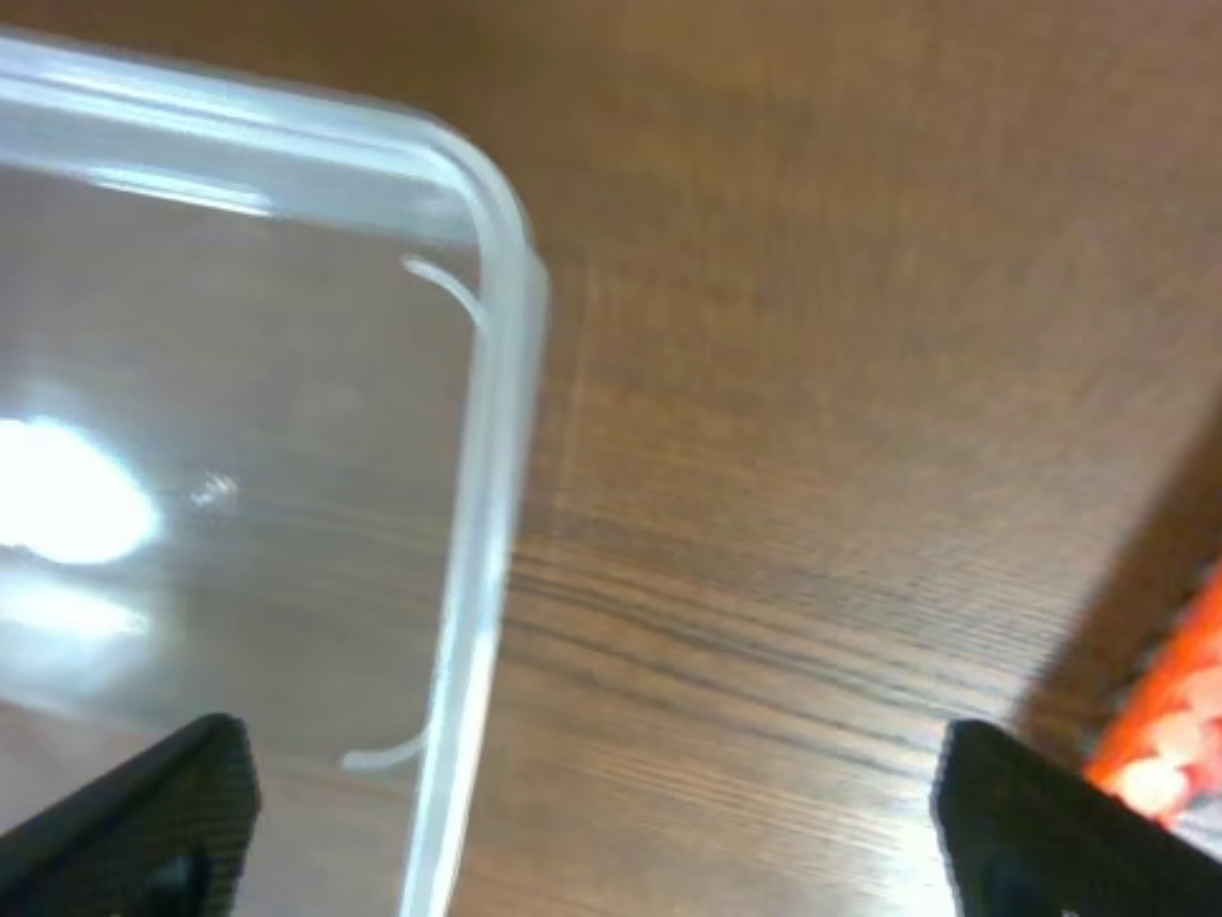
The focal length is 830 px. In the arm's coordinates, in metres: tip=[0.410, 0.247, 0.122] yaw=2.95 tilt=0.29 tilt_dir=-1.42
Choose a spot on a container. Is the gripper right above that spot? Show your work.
Container: pixel (161, 284)
Spot straight below the gripper: (635, 511)
Gap right in the picture ≈ -0.132 m
Gap up in the picture ≈ 0.060 m
Picture right, in the arm's axes = (cos(yaw), sin(yaw)) = (cos(2.95), sin(2.95)) = (-0.982, 0.190)
Picture up, in the arm's axes = (-sin(yaw), cos(yaw)) = (-0.190, -0.982)
Move = gap right * picture right + gap up * picture up = -0.132 * (-0.982, 0.190) + 0.060 * (-0.190, -0.982) = (0.118, -0.084) m
New position = tip + move = (0.410, 0.247) + (0.118, -0.084) = (0.528, 0.163) m
Length of the move = sqrt(0.118^2 + (-0.084)^2) = 0.145 m
Lined up (within 0.02 m)? 0.145 >= 0.02, so no
